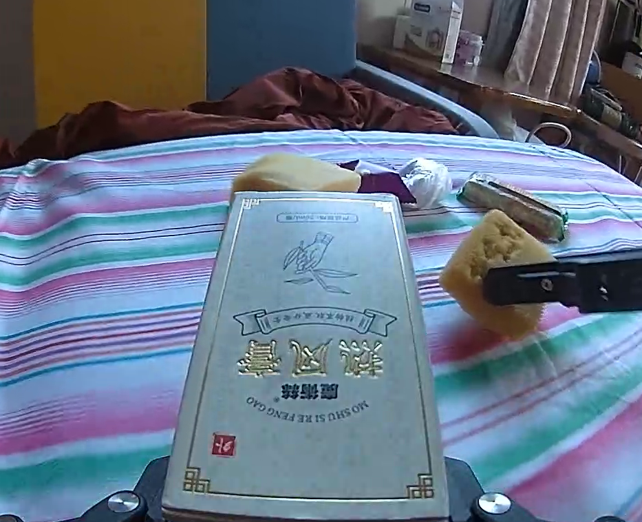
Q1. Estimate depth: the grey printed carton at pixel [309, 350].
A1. The grey printed carton at pixel [309, 350] appears at a camera distance of 89 millimetres.

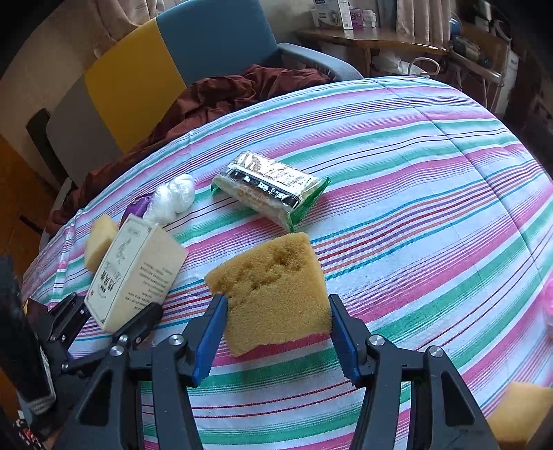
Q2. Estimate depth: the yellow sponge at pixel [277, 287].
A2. The yellow sponge at pixel [277, 287] appears at a camera distance of 110 millimetres.

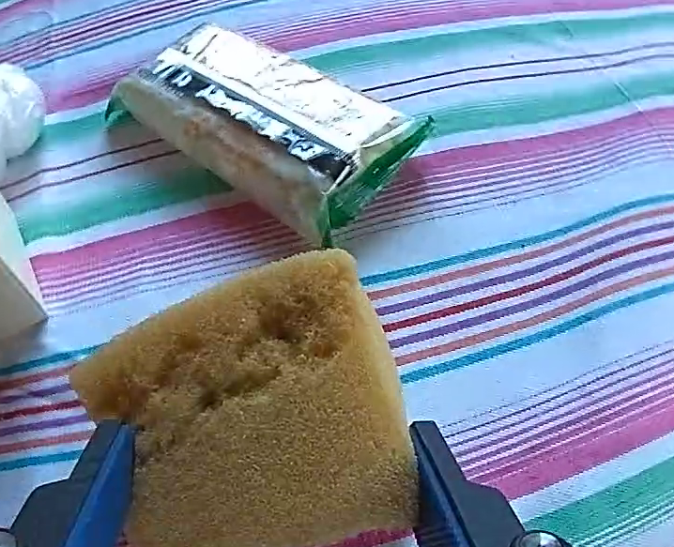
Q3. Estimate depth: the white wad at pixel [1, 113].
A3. The white wad at pixel [1, 113] appears at a camera distance of 169 millimetres.

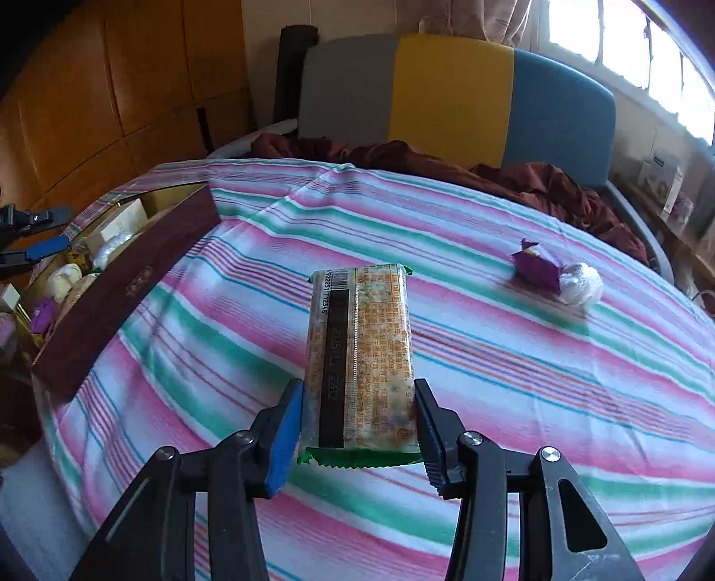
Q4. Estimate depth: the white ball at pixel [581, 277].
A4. The white ball at pixel [581, 277] appears at a camera distance of 178 millimetres.

